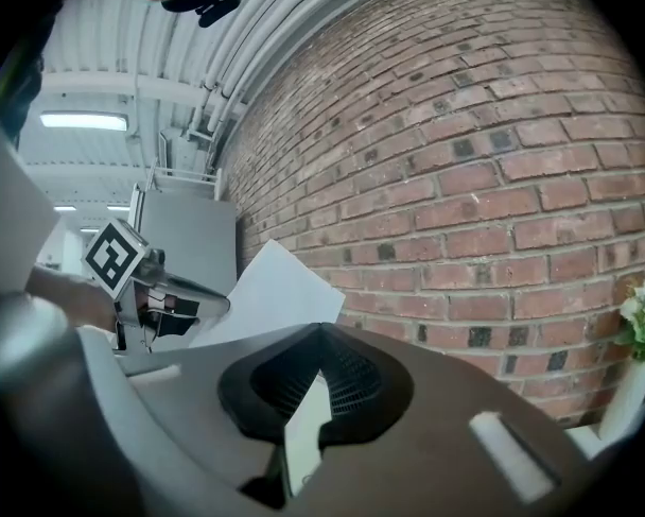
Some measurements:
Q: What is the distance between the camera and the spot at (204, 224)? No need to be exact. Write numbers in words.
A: seventy centimetres
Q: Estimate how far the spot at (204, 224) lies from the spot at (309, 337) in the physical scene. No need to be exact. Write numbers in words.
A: eighty-seven centimetres
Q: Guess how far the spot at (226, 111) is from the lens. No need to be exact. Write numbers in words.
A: ninety-five centimetres
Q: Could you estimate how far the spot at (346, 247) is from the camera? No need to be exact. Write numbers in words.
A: forty centimetres
